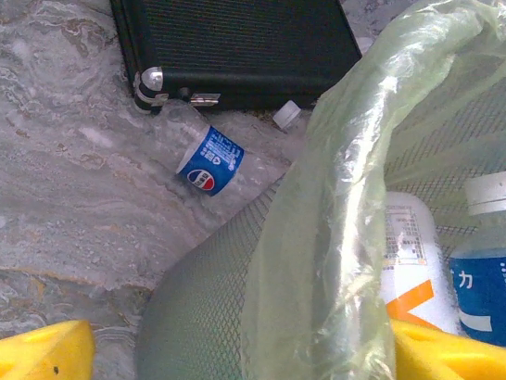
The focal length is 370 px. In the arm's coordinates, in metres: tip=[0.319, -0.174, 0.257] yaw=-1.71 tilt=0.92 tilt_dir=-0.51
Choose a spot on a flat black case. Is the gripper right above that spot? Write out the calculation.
Flat black case: pixel (235, 35)
Where the gripper would land: (226, 339)
Gap right in the image ≈ 0.089 m
Gap up in the image ≈ 0.305 m
Image right, in the arm's axes = (cos(yaw), sin(yaw)) = (cos(-1.71), sin(-1.71)) = (-0.139, -0.990)
Image up, in the arm's axes = (-sin(yaw), cos(yaw)) = (0.990, -0.139)
Move = gap right * image right + gap up * image up = 0.089 * (-0.139, -0.990) + 0.305 * (0.990, -0.139) = (0.290, -0.131) m
New position = tip + move = (0.319, -0.174) + (0.290, -0.131) = (0.609, -0.305) m
Distance to move = sqrt(0.290^2 + (-0.131)^2) = 0.318 m
Lined up (within 0.02 m)? 0.318 >= 0.02, so no
